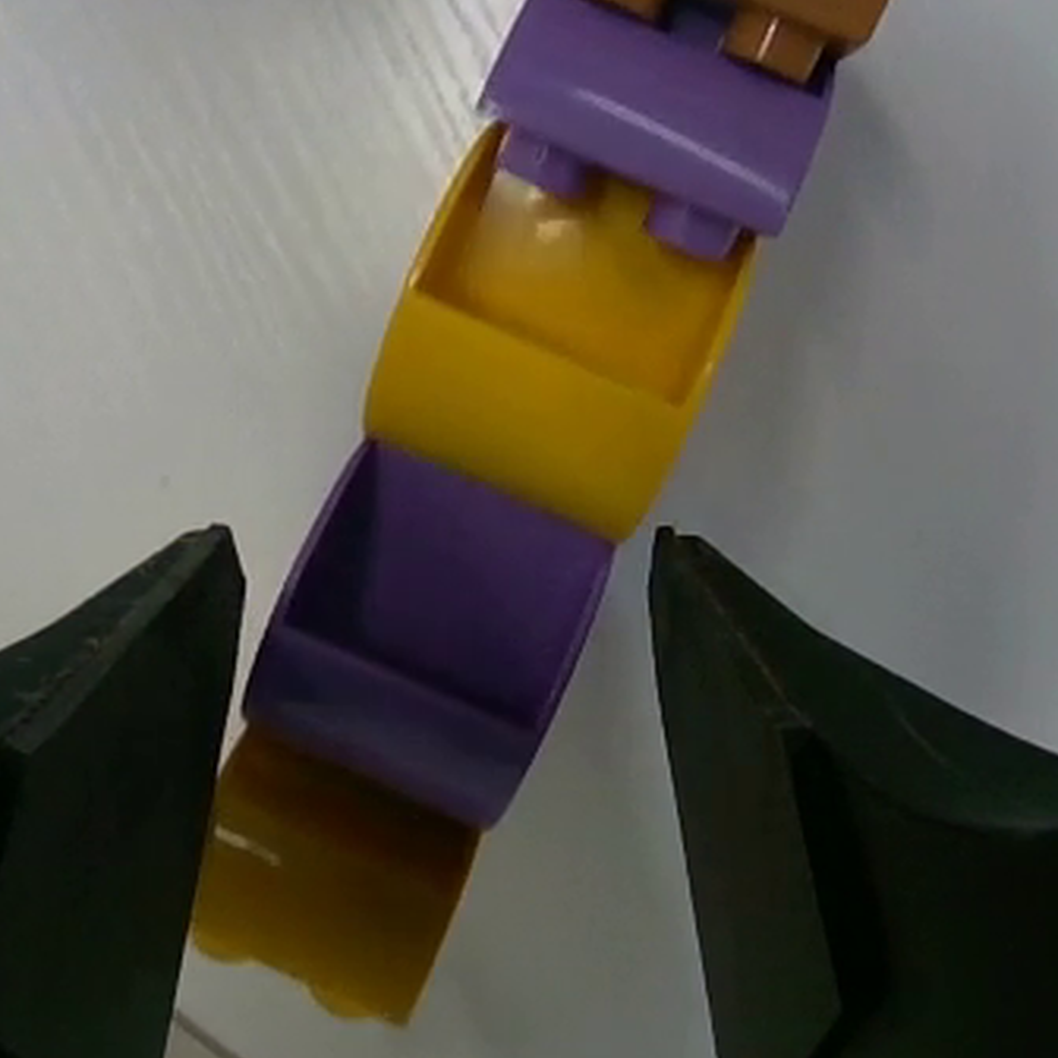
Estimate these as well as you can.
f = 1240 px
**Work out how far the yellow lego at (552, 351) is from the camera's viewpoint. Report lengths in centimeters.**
13 cm.

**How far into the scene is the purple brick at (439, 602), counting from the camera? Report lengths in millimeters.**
135 mm.

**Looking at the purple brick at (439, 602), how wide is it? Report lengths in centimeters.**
3 cm.

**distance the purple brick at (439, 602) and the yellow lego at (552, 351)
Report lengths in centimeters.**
3 cm.

